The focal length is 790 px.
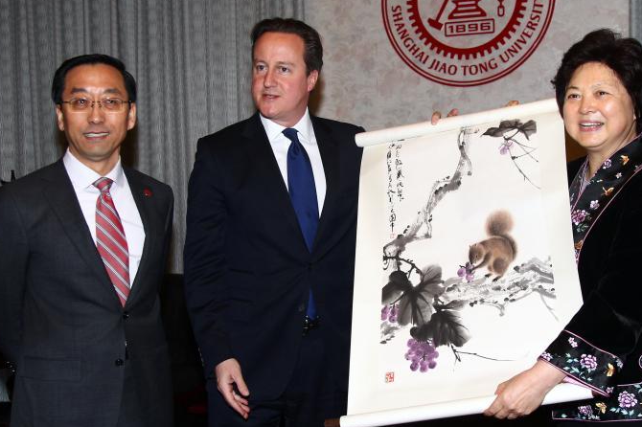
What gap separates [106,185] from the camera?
2108 millimetres

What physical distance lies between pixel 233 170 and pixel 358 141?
355mm

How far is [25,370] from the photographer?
6.54ft

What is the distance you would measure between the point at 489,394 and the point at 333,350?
62cm

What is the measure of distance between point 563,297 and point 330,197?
74cm

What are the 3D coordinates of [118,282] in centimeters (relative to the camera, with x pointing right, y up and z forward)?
(-52, -18, 206)

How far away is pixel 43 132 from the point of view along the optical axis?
5.07m

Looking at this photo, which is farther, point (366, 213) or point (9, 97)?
point (9, 97)

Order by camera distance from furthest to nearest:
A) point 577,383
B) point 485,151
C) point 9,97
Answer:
1. point 9,97
2. point 485,151
3. point 577,383

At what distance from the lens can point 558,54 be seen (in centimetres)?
391

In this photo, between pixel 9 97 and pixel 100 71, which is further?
pixel 9 97

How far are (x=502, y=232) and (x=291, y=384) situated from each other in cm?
73

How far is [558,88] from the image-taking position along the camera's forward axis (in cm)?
191

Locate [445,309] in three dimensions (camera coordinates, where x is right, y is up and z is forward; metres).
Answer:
(0.29, -0.22, 1.80)

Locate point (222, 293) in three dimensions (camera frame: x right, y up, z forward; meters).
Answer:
(-0.27, -0.22, 2.16)

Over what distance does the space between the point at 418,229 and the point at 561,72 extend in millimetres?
518

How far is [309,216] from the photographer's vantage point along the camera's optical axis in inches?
85.7

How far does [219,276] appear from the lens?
2170 millimetres

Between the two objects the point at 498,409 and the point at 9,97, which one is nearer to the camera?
the point at 498,409

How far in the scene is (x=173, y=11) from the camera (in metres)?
4.64

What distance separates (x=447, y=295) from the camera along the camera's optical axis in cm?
182

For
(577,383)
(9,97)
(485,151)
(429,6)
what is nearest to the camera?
(577,383)

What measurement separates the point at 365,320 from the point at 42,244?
819mm
